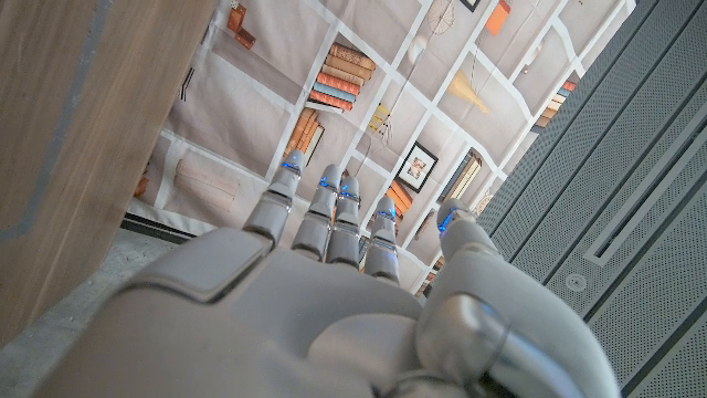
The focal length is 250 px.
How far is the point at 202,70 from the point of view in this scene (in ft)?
1.657

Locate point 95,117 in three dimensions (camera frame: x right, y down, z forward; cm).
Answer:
(-33.9, -10.7, 31.7)

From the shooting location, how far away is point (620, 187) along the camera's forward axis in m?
1.104

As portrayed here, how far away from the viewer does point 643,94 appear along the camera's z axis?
1.185m

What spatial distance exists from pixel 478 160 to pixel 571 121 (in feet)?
3.826

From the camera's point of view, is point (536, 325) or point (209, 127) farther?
point (209, 127)

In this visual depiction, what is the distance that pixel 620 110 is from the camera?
1241mm

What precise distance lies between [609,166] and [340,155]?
4.481ft

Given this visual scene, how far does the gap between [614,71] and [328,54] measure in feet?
5.554

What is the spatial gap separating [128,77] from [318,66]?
13.27 inches

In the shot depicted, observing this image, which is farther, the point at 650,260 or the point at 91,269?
the point at 650,260

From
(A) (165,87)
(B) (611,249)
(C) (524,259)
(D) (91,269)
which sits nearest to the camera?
(A) (165,87)

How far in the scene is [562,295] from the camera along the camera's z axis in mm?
1110

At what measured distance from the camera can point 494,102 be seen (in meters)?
0.678

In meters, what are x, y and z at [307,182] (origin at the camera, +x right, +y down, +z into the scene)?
(-0.131, -0.060, 0.645)

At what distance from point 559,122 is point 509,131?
1.109m

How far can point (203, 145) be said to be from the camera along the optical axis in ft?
1.820

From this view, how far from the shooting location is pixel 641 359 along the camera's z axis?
2.807ft

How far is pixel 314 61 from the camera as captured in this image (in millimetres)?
546

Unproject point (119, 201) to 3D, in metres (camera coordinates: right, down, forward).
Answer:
(-0.476, -0.011, 0.491)

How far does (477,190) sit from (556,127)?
114.4 cm

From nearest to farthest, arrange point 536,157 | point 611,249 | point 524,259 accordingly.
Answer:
point 611,249 < point 524,259 < point 536,157

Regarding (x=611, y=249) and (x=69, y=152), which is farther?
(x=611, y=249)
